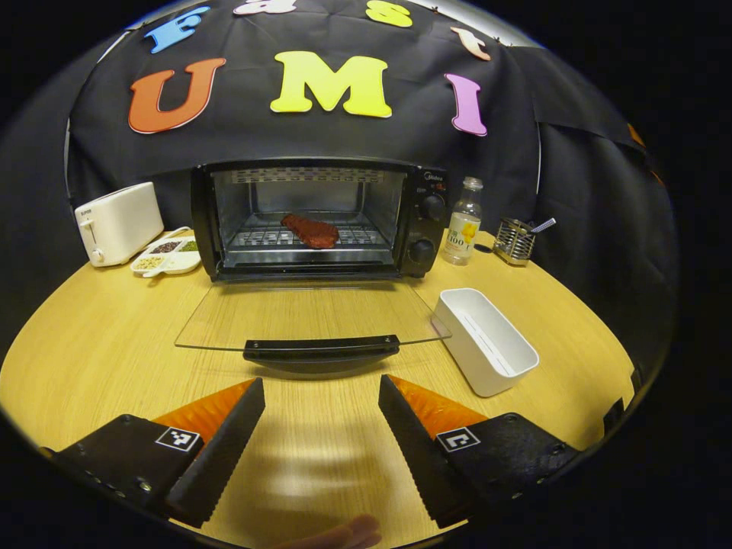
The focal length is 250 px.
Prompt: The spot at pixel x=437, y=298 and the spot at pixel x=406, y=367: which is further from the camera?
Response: spot at pixel x=437, y=298

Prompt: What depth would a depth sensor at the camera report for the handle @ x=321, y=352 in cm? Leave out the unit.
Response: 18.4

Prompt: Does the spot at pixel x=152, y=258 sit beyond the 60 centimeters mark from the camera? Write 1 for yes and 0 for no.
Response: 0

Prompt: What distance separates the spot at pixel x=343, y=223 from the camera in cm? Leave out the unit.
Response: 46.4

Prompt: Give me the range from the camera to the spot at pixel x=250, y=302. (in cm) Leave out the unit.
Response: 28.5

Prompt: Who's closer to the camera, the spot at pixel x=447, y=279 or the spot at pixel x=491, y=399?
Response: spot at pixel x=491, y=399

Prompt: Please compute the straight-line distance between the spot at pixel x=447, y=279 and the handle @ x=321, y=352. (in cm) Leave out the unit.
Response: 27.8

